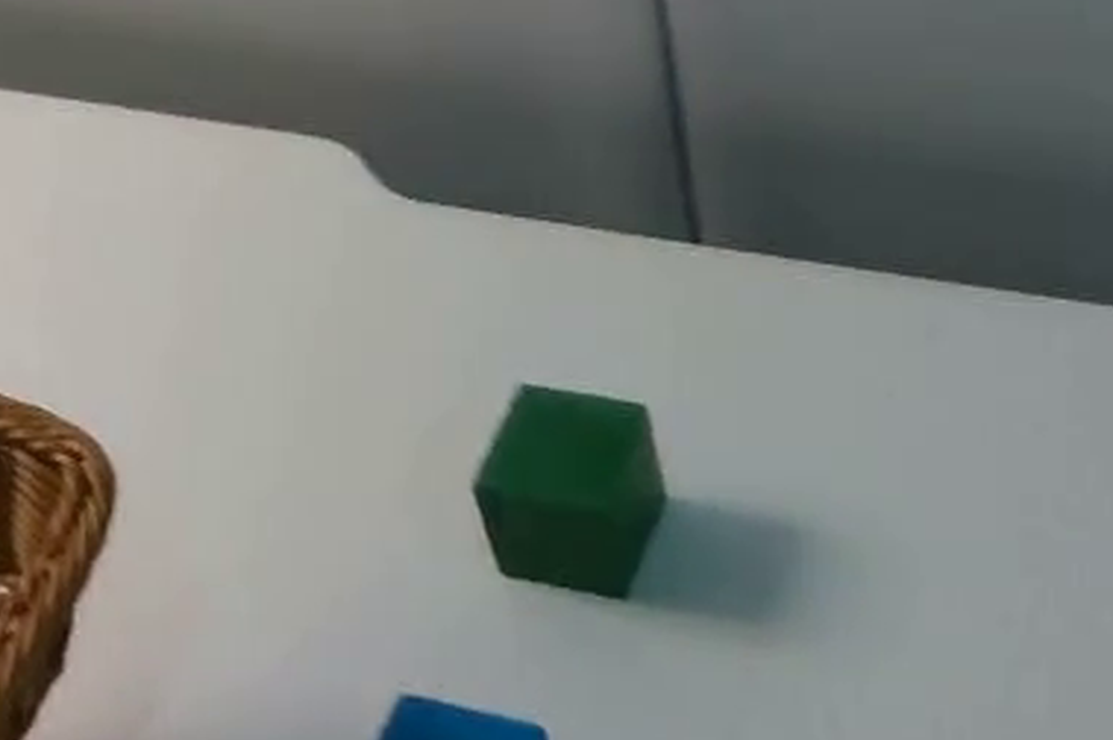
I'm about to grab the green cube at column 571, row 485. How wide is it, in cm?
roughly 6.7 cm
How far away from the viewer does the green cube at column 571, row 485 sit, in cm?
roughly 61.5 cm
